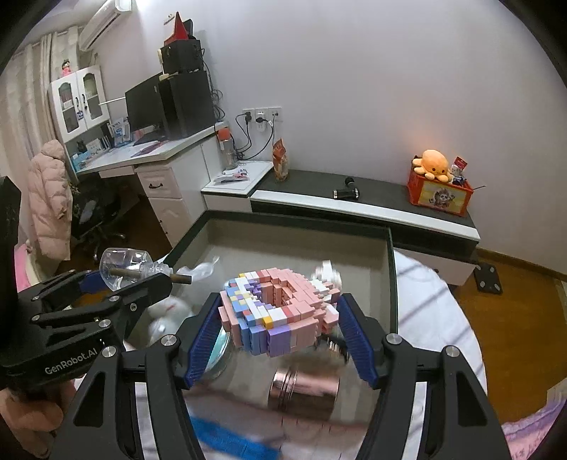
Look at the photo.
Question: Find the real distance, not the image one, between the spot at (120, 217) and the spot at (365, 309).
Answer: Approximately 243.8 centimetres.

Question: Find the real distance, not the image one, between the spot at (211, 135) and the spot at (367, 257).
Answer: Approximately 115.0 centimetres.

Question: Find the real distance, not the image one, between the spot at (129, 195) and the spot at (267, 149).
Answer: Approximately 174.1 centimetres.

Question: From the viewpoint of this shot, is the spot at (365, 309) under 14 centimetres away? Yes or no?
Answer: No.

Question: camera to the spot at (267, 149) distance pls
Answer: Approximately 123.4 centimetres.

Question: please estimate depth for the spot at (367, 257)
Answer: Approximately 28.8 centimetres.

